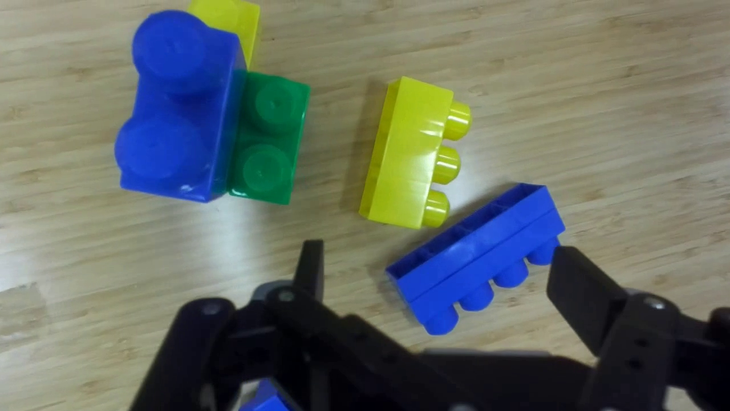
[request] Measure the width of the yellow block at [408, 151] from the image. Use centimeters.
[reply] 5.8 cm
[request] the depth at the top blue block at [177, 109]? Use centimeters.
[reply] 15.4 cm
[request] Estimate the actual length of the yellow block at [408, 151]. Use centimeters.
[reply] 9.1 cm
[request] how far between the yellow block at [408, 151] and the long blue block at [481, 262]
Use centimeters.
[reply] 9.0 cm
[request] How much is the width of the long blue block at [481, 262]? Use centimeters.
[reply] 5.6 cm
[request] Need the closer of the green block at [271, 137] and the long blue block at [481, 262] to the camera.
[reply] the green block
